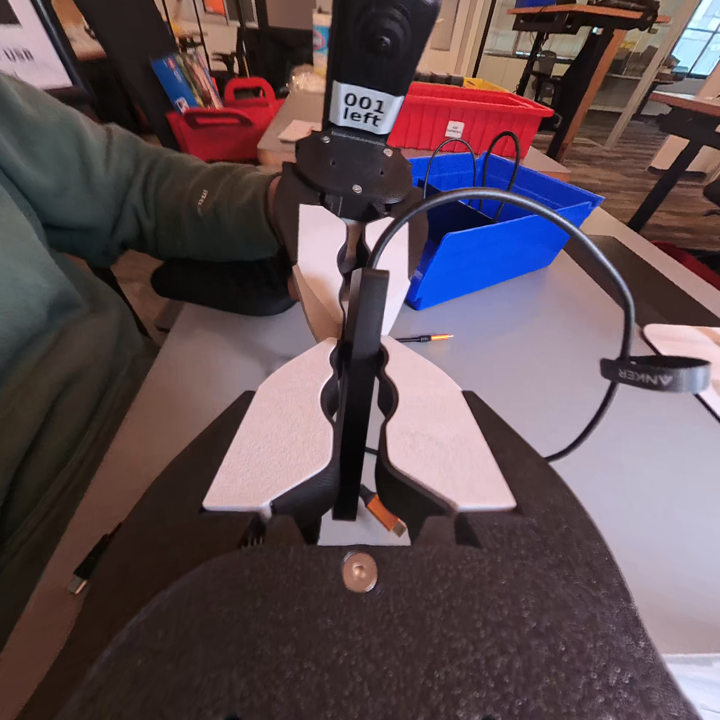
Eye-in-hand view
Q: Say which is more distant from the camera: the spot at [659, 222] or the spot at [242, 362].
(1) the spot at [659, 222] (2) the spot at [242, 362]
A: 1
Q: Tell me the distance from the camera to the spot at [624, 63].
(1) 4258 mm (2) 7806 mm
A: 1
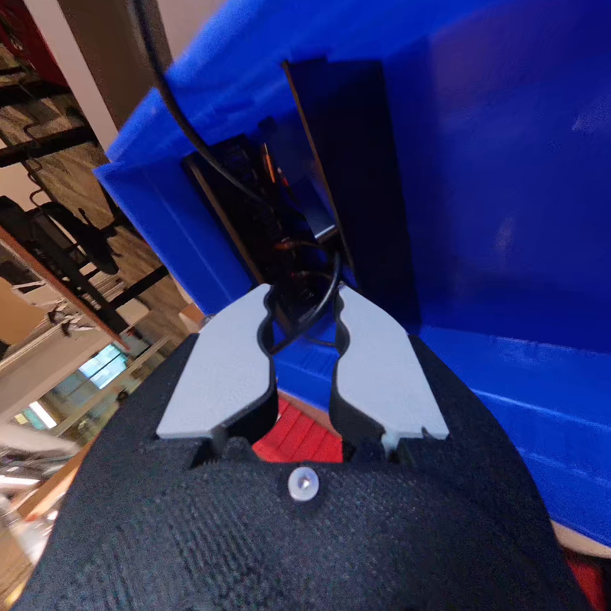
Q: Say which is more distant from the camera: the spot at [388, 9] or the spot at [159, 564].
(1) the spot at [388, 9] (2) the spot at [159, 564]
A: 1
Q: Tell me the distance from the camera to the spot at [317, 421].
(1) 2483 mm (2) 1155 mm (3) 537 mm (4) 250 mm
A: 3
